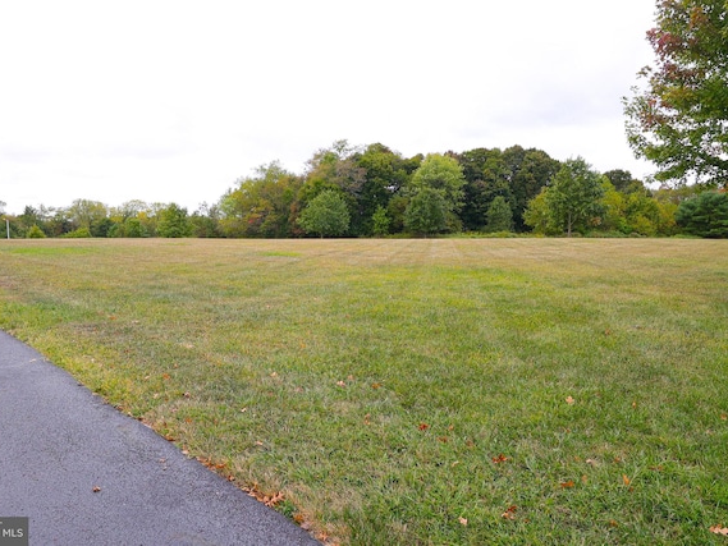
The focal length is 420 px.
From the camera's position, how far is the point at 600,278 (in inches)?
482

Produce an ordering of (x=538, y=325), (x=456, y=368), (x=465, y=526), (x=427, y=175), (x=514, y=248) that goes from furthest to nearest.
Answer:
(x=427, y=175)
(x=514, y=248)
(x=538, y=325)
(x=456, y=368)
(x=465, y=526)

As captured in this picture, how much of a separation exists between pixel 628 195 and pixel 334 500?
2714 inches

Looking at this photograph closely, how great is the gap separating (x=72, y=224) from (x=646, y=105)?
88.7m

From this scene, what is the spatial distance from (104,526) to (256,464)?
3.02 ft

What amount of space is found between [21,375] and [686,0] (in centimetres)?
1244

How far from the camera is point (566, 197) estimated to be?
1829 inches

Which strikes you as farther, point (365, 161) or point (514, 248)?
point (365, 161)

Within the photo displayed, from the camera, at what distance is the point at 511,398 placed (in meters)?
4.02

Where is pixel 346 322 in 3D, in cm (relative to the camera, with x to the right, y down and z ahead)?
(-30, 82, 694)

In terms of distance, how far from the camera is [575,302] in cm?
862

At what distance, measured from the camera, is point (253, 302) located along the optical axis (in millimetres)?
8643

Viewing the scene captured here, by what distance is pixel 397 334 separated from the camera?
6256 millimetres

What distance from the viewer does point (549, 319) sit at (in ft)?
23.7

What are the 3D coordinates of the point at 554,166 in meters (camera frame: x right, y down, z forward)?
(27.76, -15.51, 62.93)

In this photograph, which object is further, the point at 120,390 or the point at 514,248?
the point at 514,248

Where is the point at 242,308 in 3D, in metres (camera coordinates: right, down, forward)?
(-2.32, 0.68, 8.01)

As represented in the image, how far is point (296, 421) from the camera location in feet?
11.6

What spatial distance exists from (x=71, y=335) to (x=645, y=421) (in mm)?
6986

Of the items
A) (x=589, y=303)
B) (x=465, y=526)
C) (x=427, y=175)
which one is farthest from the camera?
(x=427, y=175)

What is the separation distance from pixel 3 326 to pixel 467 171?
62.5 meters

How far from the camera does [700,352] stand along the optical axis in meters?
5.46
